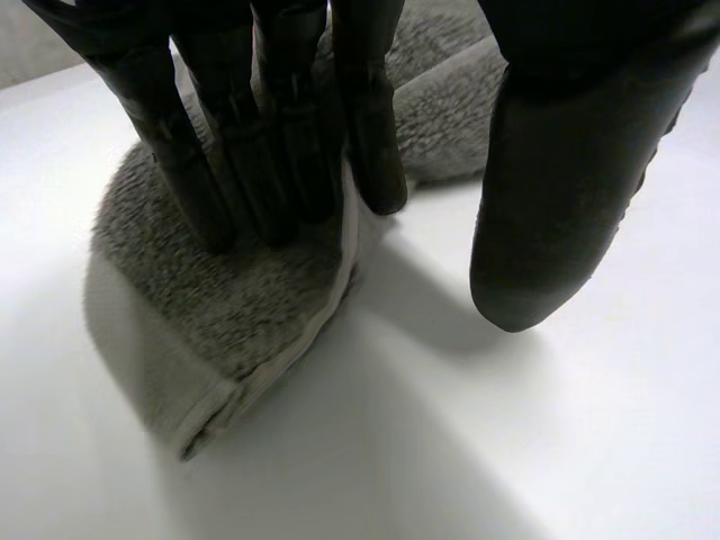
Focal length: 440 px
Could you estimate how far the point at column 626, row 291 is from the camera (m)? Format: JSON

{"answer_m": 0.224}

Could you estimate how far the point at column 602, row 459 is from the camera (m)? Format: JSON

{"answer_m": 0.175}

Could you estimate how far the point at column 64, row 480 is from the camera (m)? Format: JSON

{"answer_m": 0.183}

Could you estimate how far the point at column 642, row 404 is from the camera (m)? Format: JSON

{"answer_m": 0.188}

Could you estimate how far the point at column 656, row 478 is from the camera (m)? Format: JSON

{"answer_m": 0.169}

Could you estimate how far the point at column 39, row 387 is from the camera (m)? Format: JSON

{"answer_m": 0.211}

